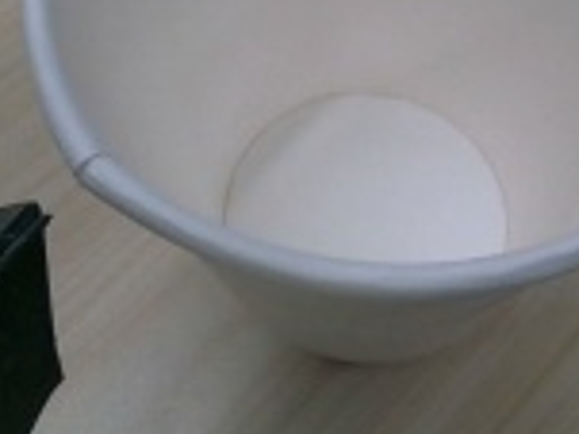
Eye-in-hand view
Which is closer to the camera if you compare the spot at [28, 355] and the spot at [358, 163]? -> The spot at [28, 355]
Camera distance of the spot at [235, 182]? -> 17.9 centimetres
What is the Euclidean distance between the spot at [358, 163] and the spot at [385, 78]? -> 1.9 centimetres
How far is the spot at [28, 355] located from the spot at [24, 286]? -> 0.8 centimetres
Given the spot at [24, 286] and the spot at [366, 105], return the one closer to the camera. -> The spot at [24, 286]
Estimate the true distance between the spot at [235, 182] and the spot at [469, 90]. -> 5.2 centimetres
